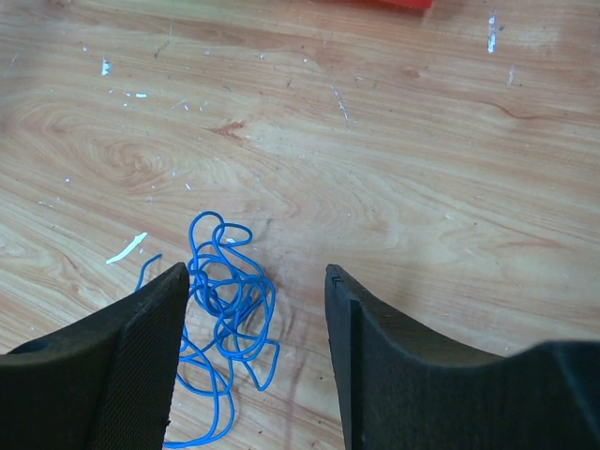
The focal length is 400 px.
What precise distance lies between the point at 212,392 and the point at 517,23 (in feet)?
0.86

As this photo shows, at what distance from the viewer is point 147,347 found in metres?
0.10

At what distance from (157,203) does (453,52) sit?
19.7 centimetres

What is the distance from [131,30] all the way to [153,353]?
0.27 m

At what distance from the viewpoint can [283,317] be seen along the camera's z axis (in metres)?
0.22

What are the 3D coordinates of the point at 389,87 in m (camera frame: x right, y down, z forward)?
(0.051, -0.079, 0.233)

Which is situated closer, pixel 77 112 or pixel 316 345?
pixel 316 345

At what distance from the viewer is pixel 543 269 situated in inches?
7.88

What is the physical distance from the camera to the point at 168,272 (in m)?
0.13

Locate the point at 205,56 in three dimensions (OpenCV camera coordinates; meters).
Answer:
(-0.063, -0.113, 0.265)

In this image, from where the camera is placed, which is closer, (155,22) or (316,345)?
(316,345)

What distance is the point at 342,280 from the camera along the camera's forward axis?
0.12m

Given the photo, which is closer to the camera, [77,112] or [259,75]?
[259,75]

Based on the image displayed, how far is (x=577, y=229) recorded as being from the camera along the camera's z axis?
20.0 cm

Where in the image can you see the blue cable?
(230, 290)

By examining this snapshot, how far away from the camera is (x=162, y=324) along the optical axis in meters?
0.11

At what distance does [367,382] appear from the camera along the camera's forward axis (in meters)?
0.09

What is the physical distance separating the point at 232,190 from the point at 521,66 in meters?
0.17
